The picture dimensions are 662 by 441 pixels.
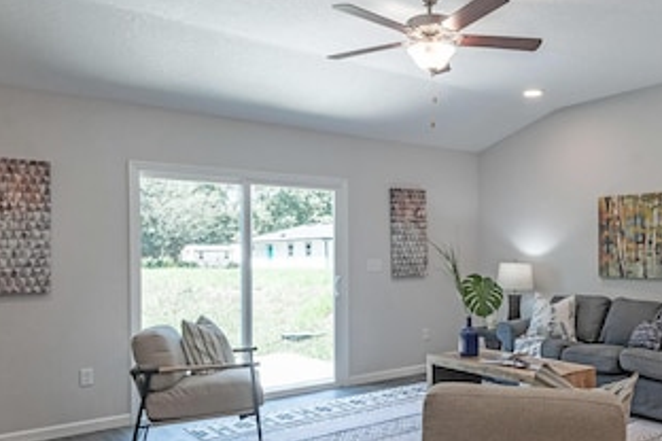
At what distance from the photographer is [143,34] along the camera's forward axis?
445cm

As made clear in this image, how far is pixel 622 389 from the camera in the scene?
2.20m

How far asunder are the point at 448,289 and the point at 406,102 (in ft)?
7.28

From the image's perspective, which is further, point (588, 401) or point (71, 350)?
point (71, 350)

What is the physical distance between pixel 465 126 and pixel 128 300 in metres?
3.56

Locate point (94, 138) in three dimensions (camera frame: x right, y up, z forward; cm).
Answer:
(-167, 57, 526)

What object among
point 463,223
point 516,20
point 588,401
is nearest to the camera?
point 588,401

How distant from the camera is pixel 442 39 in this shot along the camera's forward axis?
3.22 metres

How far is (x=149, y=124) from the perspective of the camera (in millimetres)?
5476

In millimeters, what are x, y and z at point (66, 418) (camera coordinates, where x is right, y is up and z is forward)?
(-1857, -1472, 4978)

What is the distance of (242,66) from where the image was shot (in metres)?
4.95

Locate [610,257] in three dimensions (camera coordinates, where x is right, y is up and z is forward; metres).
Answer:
(2.62, -0.34, 5.52)

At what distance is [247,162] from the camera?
588cm

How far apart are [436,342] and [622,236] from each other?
237 centimetres

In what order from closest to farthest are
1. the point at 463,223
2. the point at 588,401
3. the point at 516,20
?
the point at 588,401
the point at 516,20
the point at 463,223

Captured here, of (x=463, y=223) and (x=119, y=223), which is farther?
(x=463, y=223)

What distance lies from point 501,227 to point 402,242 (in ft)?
3.89

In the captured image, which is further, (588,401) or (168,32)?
(168,32)

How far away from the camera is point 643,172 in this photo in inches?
209

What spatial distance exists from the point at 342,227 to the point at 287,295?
867 mm

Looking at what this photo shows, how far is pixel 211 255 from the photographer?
5660 mm

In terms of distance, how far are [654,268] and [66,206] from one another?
4.71 meters

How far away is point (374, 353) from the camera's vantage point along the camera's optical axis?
639 centimetres
